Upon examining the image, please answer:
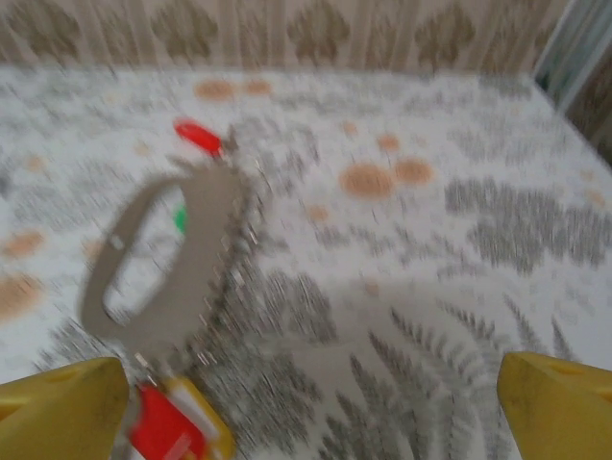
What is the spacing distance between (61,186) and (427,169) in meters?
0.28

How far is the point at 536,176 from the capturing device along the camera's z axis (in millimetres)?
304

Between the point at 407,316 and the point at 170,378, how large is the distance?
5.22 inches

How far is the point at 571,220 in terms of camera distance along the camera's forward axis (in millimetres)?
273

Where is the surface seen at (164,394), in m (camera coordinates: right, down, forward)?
(-0.068, 0.078, 0.179)

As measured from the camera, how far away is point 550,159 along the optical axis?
0.32m

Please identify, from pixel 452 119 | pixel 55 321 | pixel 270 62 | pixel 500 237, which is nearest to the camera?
pixel 55 321

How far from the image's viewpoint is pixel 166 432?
0.545 ft

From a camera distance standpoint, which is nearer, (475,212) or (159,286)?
(159,286)

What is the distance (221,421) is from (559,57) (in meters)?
0.51

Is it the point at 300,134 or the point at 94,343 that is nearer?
the point at 94,343

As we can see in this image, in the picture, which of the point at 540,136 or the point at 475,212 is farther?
the point at 540,136

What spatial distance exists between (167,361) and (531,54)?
499 mm

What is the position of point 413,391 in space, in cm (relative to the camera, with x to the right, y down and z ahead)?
(5.5, 8.2, 19.0)

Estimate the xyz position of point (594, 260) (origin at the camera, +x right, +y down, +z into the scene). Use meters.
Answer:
(0.196, 0.021, 0.251)

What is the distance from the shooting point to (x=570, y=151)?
1.080 feet

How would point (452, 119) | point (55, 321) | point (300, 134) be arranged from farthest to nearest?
point (452, 119)
point (300, 134)
point (55, 321)

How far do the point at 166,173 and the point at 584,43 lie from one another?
1.493 ft

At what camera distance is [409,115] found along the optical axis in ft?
1.15

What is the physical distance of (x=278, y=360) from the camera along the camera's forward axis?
0.20 metres

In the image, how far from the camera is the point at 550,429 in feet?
0.25

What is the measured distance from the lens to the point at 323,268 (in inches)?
9.28

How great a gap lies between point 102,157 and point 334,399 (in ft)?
0.82
